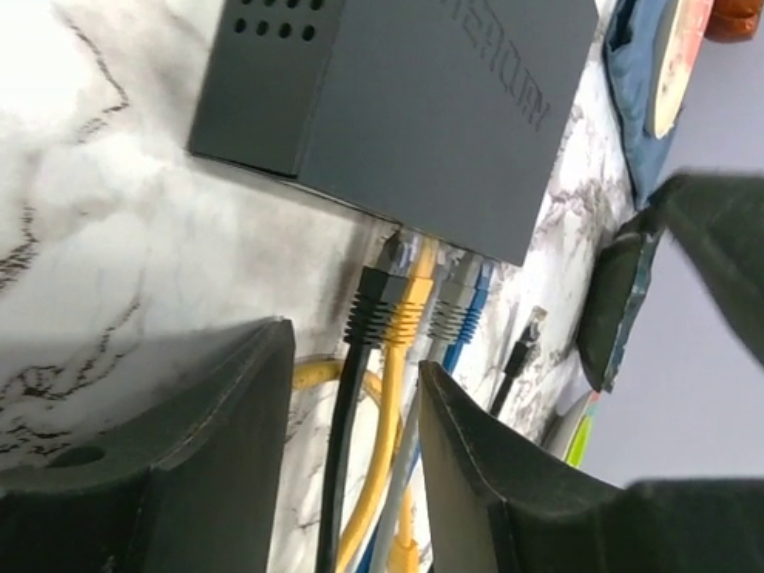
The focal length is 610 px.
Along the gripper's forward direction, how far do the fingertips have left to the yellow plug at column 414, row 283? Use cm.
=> 3.4 centimeters
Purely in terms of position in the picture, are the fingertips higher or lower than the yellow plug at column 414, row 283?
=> lower
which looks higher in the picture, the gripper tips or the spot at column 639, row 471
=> the gripper tips
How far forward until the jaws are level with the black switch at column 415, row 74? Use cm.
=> 3.1 centimeters
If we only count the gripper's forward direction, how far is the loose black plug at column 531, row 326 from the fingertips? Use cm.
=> 14.9 centimeters
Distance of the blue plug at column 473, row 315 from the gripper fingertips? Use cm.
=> 9.5 centimeters
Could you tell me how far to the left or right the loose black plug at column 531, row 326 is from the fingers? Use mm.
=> 106 millimeters right
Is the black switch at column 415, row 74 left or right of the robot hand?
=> right
